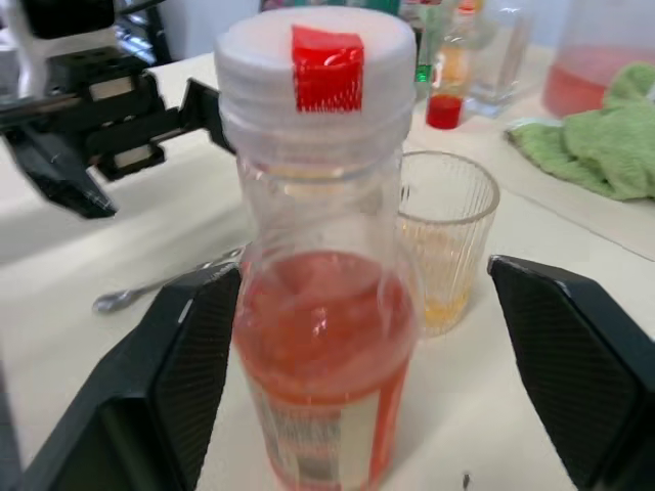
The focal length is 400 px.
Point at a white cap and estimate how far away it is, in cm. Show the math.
Pixel: (267, 128)
Edges: (219, 85), (413, 85)
Apparent size = 413 − 219 = 194 px
Physical size ≈ 3.7 cm
Distance = focal length × physical size / apparent size = 400 × 3.7 / 194 = 7.6 cm
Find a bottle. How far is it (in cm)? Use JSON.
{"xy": [453, 63], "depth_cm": 41.8}
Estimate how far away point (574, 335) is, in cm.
6.9
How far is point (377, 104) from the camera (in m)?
0.072
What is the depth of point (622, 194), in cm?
34.2
